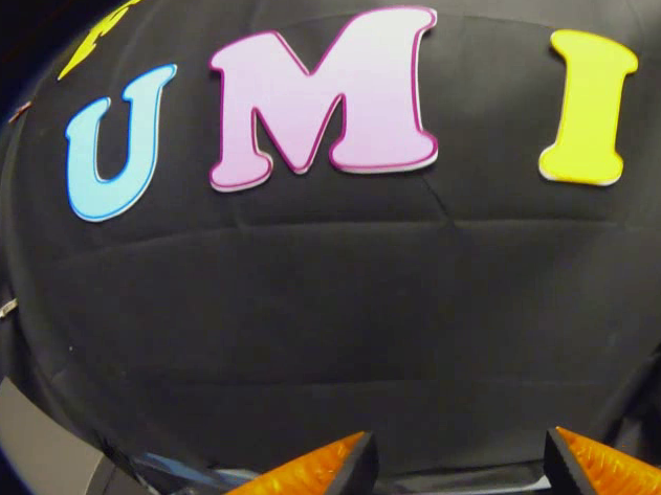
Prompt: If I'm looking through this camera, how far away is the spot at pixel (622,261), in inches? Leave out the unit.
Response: 17.3

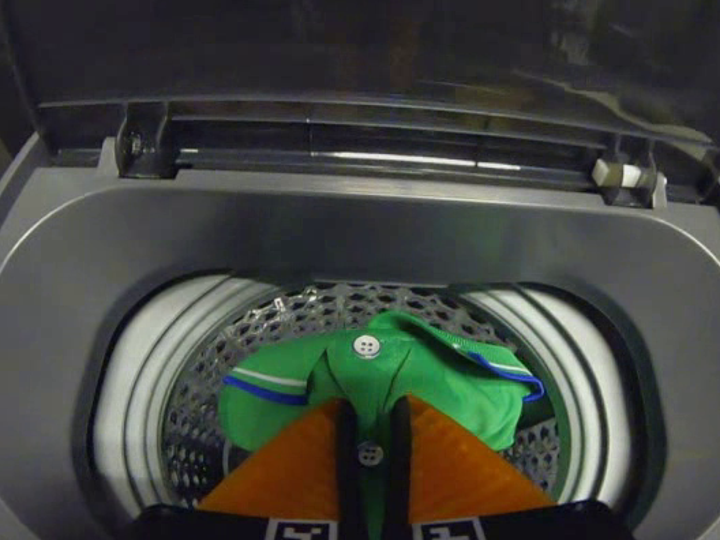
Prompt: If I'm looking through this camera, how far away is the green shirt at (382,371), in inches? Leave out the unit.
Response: 5.8

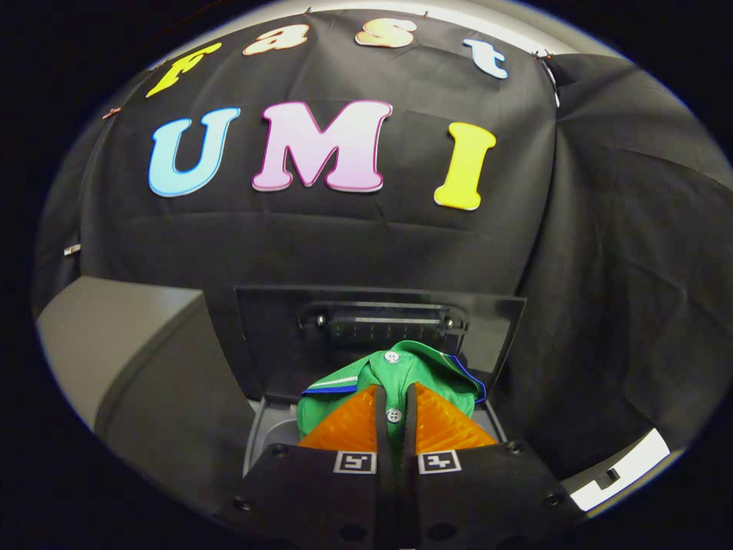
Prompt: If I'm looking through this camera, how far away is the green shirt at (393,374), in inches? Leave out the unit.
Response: 5.4

